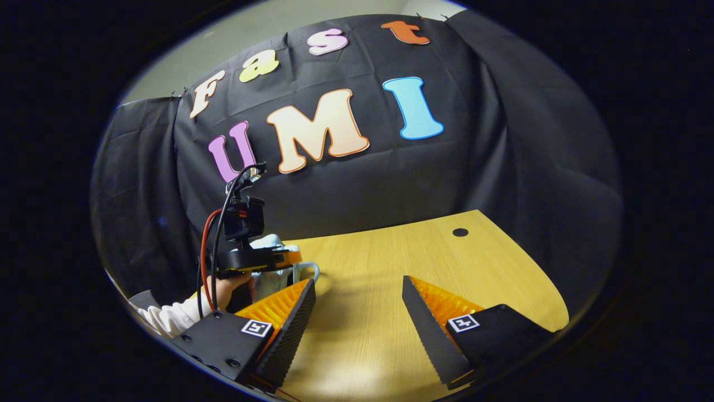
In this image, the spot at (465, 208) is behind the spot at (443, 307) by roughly 570 millimeters.
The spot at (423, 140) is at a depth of 584 millimeters.
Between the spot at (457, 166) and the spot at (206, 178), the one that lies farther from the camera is the spot at (206, 178).
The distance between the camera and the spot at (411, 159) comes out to 615 millimeters.
